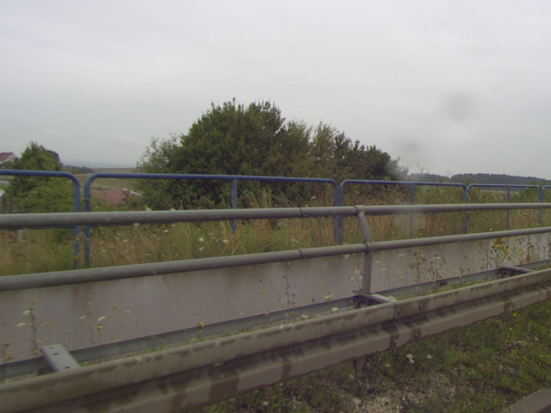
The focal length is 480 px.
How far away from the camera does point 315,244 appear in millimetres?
7832

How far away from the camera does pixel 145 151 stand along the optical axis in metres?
31.8

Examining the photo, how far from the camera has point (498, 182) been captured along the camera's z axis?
37.5 ft

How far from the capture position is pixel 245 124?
30.7 m

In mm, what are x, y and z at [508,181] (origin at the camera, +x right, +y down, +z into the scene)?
(5648, -581, 11177)

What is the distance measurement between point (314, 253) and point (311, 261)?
0.99 feet

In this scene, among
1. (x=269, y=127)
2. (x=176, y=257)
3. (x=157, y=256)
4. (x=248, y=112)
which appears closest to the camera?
(x=157, y=256)

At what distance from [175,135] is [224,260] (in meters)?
24.7

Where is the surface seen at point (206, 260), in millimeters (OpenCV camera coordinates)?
(-933, 707, 6678)

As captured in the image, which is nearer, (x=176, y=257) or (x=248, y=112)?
(x=176, y=257)

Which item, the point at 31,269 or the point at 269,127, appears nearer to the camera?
the point at 31,269

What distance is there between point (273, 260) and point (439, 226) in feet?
13.6

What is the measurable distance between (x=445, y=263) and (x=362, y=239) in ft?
5.10

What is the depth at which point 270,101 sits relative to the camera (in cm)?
3526

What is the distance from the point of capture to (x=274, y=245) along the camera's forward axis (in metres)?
7.48

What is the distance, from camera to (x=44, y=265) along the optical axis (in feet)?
18.2

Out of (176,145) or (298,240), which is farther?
(176,145)

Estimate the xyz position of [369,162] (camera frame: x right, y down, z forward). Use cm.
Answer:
(768, -346, 3821)

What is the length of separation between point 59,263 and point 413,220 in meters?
6.28

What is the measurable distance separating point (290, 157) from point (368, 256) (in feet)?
88.5

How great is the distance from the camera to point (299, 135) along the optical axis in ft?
111

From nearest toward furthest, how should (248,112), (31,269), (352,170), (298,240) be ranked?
(31,269) → (298,240) → (248,112) → (352,170)

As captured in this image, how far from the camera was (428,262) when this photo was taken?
6.99 meters
